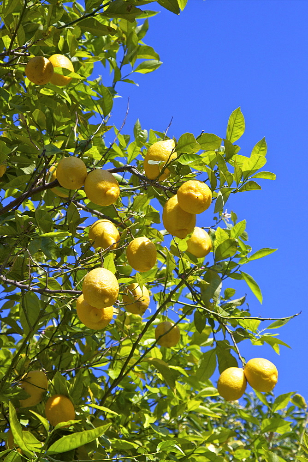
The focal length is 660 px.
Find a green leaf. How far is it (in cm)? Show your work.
Position in the image: (76, 440)
Edges: (46, 452), (110, 424)
Apparent size = √((110 − 46)² + (452 − 424)²) = 70 px
Physical size ≈ 10.6 cm
Depth = focal length × physical size / apparent size = 660 × 10.6 / 70 = 99.9 cm
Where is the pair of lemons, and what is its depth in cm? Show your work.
Position in the image: (249, 374)
Edges: (217, 388), (276, 369)
Apparent size = √((276 − 217)² + (388 − 369)²) = 62 px
Physical size ≈ 13.6 cm
Depth = focal length × physical size / apparent size = 660 × 13.6 / 62 = 144.8 cm
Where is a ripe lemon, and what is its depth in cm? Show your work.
Position in the image: (177, 219)
Edges: (167, 200), (186, 235)
Apparent size = √((186 − 167)² + (235 − 200)²) = 40 px
Physical size ≈ 7.4 cm
Depth = focal length × physical size / apparent size = 660 × 7.4 / 40 = 122.1 cm
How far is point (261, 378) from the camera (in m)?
1.43
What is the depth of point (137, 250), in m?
1.28
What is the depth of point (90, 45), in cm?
181.2
